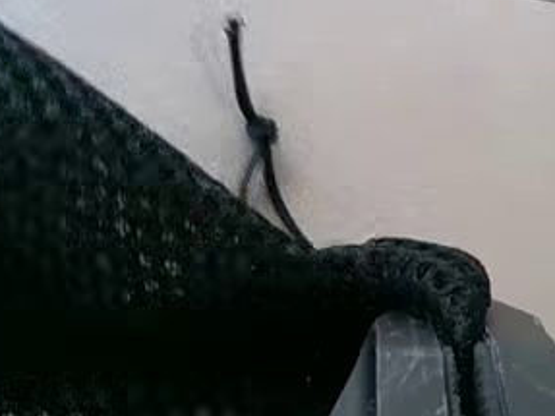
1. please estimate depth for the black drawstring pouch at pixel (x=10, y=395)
I'd estimate 94 mm.
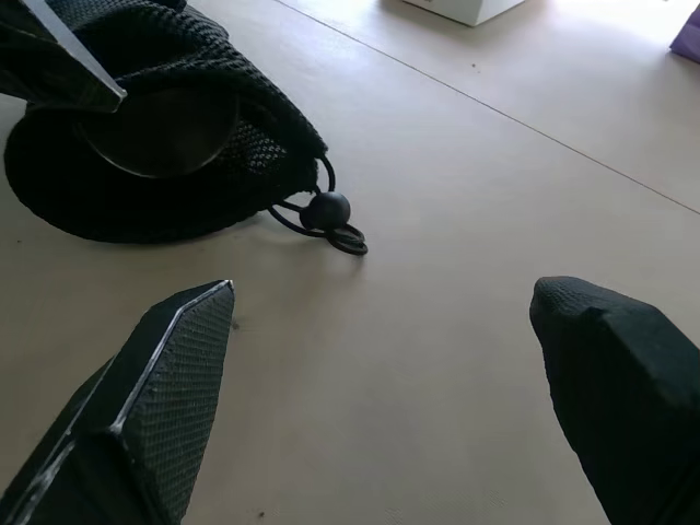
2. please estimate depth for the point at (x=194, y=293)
I'd estimate 84 mm.
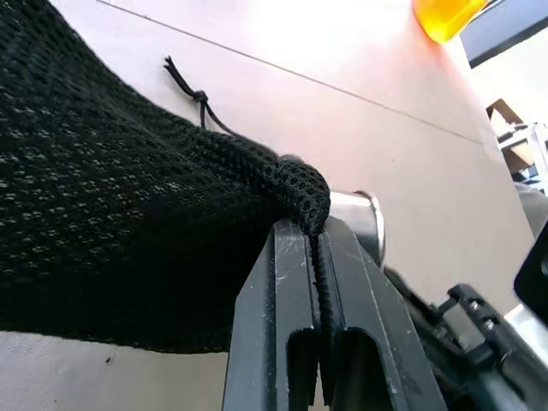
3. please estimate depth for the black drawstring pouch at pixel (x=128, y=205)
I'd estimate 76 mm.
